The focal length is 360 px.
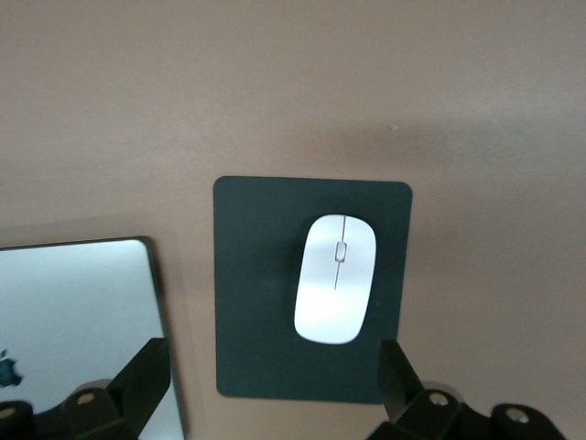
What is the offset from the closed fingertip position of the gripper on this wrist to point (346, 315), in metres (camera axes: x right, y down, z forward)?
(0.052, 0.014, 0.131)

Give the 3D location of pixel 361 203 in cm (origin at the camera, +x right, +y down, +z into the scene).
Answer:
(5.4, -1.7, 29.5)

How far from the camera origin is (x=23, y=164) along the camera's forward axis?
0.959 feet

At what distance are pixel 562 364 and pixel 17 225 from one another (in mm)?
501

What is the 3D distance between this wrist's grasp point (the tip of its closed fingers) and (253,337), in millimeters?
165

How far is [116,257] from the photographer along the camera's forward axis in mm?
297

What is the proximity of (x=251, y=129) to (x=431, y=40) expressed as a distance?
15.4 centimetres

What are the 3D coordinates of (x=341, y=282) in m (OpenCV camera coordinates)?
(0.037, 0.047, 0.287)

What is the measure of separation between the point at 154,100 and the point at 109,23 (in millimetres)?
64

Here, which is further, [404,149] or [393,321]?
[393,321]

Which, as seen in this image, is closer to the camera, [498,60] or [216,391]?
[498,60]

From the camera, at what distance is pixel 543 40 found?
0.268 meters

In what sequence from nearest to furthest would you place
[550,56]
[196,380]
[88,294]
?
[550,56]
[88,294]
[196,380]

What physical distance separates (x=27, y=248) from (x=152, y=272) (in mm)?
108

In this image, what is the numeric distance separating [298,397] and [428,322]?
13.9 cm

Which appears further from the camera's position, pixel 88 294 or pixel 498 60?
pixel 88 294

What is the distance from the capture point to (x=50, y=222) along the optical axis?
0.991 feet

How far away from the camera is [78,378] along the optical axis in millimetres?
323

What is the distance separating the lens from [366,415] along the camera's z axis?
33.7cm

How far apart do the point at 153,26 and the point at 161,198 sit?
13.3cm

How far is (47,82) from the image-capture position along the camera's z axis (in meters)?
0.279

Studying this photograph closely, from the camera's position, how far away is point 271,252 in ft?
1.001

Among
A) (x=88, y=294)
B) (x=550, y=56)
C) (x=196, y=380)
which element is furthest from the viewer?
(x=196, y=380)

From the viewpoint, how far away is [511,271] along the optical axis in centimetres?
30.5

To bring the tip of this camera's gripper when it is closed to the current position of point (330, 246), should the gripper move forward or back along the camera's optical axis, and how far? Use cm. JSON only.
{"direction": "forward", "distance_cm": 11.9}

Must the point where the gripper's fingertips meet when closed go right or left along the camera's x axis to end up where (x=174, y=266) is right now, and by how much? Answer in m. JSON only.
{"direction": "left", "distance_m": 0.096}

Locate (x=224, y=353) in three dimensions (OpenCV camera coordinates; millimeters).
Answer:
(-65, 119, 325)
